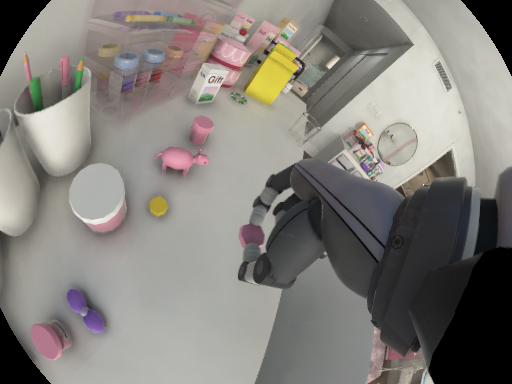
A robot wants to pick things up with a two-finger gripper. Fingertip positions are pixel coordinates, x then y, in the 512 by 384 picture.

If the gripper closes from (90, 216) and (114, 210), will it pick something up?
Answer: No

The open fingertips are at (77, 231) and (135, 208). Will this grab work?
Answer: Yes

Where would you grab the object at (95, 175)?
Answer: [[72, 220], [130, 186]]

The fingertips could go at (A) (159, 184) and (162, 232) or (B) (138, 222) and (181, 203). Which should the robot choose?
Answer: A

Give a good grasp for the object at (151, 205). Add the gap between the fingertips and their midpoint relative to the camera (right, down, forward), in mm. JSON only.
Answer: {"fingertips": [[150, 223], [164, 192]], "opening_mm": 49, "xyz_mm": [-130, 20, 199]}

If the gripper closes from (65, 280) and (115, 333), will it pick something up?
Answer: Yes

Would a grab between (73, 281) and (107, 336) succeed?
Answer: Yes

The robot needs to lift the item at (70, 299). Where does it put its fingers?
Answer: [[77, 322], [96, 298]]

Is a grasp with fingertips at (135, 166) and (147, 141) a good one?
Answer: No

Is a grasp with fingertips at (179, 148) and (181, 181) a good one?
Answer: Yes

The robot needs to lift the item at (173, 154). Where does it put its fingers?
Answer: [[194, 153], [195, 179]]

